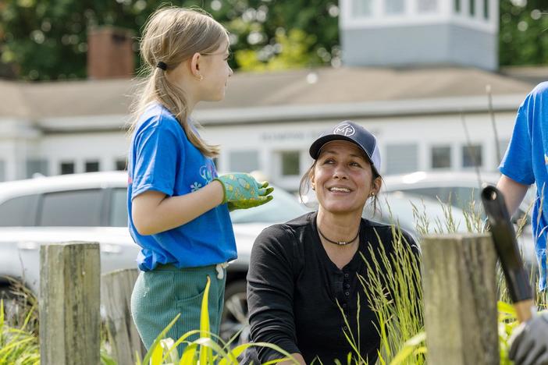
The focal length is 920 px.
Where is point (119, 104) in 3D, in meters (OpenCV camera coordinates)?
(-3.43, -1.72, 20.41)

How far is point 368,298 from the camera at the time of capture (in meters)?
2.86

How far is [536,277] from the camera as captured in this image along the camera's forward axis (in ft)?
10.3

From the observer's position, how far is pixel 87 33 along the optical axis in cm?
3259

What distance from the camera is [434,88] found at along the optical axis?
1791 centimetres

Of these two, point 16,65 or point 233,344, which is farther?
point 16,65

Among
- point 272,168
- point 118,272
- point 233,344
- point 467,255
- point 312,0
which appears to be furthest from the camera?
point 312,0

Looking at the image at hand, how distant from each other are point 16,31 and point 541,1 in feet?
58.3

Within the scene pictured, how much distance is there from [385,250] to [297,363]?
89 cm

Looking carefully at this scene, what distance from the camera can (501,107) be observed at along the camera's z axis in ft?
55.3

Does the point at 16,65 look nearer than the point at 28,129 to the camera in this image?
No

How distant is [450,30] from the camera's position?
20.2 meters

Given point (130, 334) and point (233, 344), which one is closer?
point (130, 334)

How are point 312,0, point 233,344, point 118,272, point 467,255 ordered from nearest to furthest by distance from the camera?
point 467,255 < point 118,272 < point 233,344 < point 312,0

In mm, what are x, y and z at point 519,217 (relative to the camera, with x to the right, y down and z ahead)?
(1993, 282, 7477)

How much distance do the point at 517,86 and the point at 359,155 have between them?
1512cm

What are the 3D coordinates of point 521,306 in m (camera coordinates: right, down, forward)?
(0.50, 0.25, 1.86)

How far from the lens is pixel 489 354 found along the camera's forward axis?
1.86m

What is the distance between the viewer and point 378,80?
19.1 metres

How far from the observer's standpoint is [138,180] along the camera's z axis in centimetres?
287

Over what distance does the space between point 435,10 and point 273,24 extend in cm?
1140

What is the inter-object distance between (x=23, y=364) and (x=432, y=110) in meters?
14.6

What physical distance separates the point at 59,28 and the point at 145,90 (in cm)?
3061
